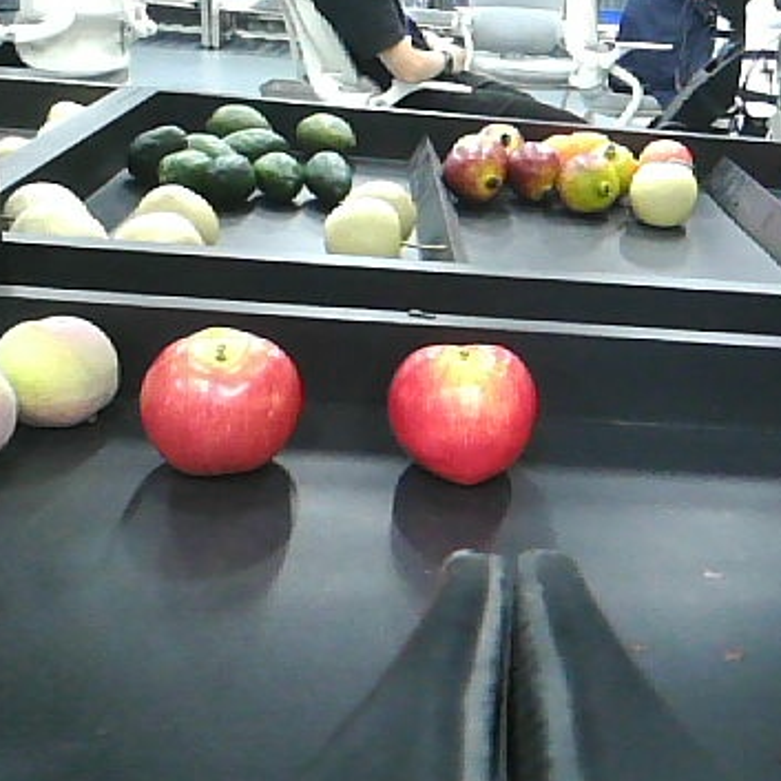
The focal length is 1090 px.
- Would a ruler show the red apple at (220, 394) as wider than 0.065 m? True or false?
- True.
- distance from camera to the red apple at (220, 394) in meters? Reply in plain English.
- The scene depth at the red apple at (220, 394) is 0.677 m.
